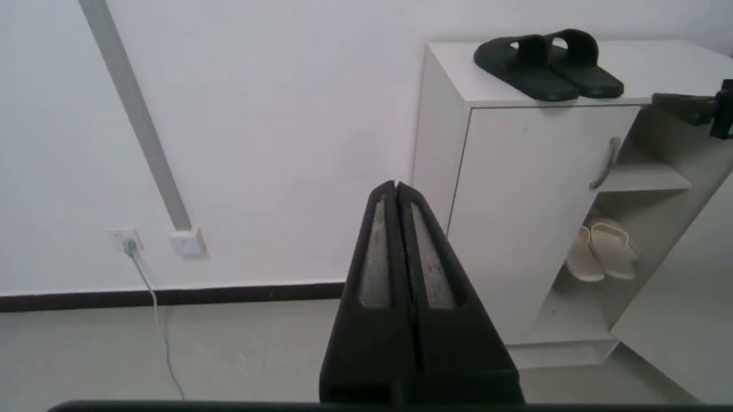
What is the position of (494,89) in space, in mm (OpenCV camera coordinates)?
(166, -153, 469)

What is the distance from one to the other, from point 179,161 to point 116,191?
16.3cm

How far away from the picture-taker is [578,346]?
37.99 inches

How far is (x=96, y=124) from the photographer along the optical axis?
68.9 cm

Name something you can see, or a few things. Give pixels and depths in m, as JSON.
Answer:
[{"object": "shelf", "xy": [641, 177], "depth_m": 0.664}, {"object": "pale slippers", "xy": [596, 252], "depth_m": 0.778}]

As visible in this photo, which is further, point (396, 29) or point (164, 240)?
point (164, 240)

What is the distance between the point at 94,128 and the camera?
2.273 feet

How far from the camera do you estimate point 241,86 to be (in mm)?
670

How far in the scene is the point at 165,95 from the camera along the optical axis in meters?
0.668

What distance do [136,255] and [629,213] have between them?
3.719 ft

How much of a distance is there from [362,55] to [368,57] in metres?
0.011

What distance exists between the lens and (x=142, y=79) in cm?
64.7

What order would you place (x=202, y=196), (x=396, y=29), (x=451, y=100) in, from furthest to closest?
(x=202, y=196) → (x=396, y=29) → (x=451, y=100)

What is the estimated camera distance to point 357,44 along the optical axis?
646 millimetres

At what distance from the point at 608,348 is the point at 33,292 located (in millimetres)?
1456

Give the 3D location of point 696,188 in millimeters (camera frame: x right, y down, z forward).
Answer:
(580, -38, 632)

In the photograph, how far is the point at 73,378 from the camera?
0.883m

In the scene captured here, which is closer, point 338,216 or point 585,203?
point 585,203
